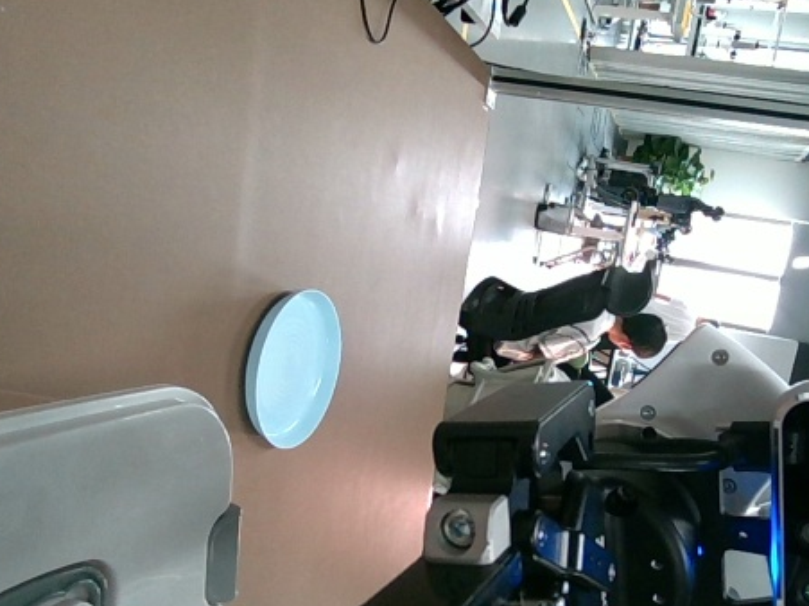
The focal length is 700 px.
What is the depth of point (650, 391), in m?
0.313
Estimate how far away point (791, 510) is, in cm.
19.1
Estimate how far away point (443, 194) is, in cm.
119.8
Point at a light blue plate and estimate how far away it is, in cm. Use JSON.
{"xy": [296, 348], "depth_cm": 78.6}
